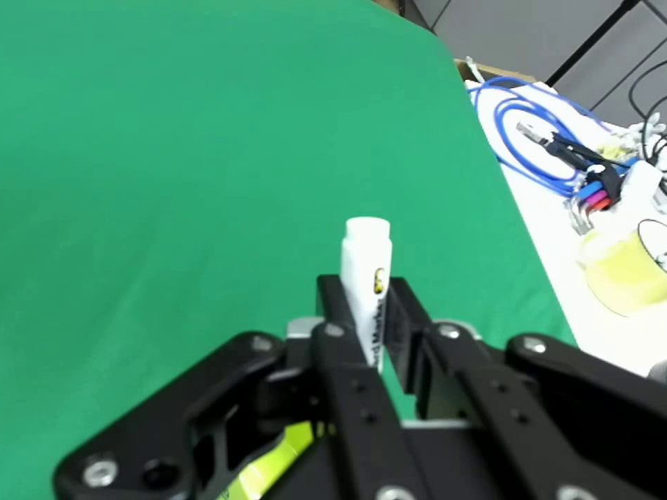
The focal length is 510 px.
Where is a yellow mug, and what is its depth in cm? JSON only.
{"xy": [646, 266], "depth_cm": 57.6}
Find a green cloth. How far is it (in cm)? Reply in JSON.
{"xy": [108, 158], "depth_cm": 45.7}
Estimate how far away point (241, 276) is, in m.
0.435
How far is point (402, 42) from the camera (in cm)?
78.0
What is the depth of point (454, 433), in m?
0.095
